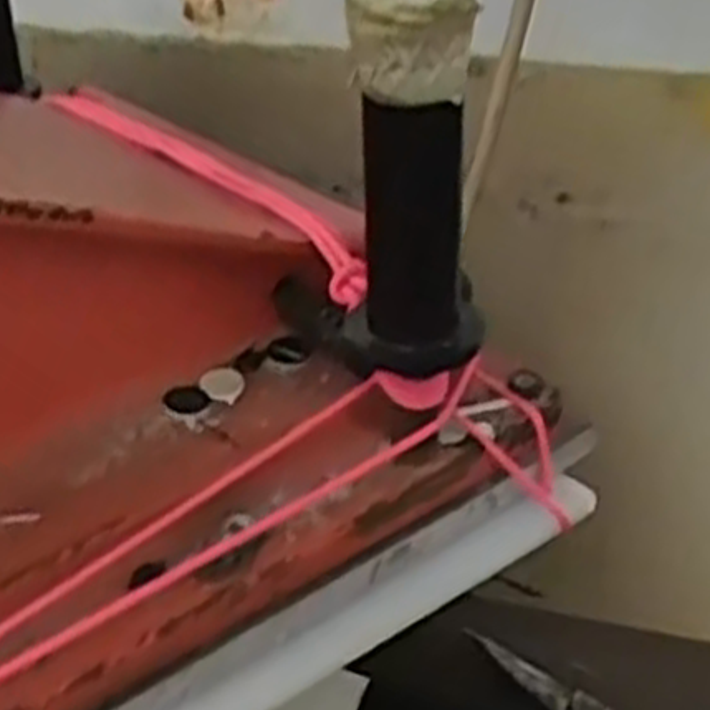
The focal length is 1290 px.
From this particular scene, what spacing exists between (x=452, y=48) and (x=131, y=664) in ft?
0.712

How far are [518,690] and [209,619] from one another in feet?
0.575

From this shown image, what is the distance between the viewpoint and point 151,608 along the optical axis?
1.395ft

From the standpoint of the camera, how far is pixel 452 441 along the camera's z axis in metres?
0.504

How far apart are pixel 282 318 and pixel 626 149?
0.792ft

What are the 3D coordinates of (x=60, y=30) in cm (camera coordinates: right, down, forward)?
(-17.3, -19.1, 75.0)

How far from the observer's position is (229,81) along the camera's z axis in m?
0.706

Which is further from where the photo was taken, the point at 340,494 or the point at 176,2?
the point at 176,2

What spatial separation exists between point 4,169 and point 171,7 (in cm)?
21.0

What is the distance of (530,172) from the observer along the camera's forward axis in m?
0.681

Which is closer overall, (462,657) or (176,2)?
(462,657)

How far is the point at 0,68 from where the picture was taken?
64.5 centimetres

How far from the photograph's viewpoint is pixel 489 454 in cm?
50.4

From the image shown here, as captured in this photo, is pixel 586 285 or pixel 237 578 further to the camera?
pixel 586 285

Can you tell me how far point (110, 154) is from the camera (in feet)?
1.852

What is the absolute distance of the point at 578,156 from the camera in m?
0.676

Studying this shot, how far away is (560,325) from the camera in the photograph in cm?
76.4

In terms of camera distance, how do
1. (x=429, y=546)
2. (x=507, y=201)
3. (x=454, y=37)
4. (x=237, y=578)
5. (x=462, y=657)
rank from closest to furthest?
(x=454, y=37) → (x=237, y=578) → (x=429, y=546) → (x=462, y=657) → (x=507, y=201)

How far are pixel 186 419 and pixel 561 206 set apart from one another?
0.296 m

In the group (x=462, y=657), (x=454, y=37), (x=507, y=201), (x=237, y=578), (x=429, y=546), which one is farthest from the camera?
(x=507, y=201)

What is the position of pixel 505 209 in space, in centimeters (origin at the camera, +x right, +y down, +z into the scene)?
(8.1, -7.9, 70.9)

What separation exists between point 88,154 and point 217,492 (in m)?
0.197

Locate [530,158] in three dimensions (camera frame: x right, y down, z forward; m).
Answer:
(0.089, -0.101, 0.672)
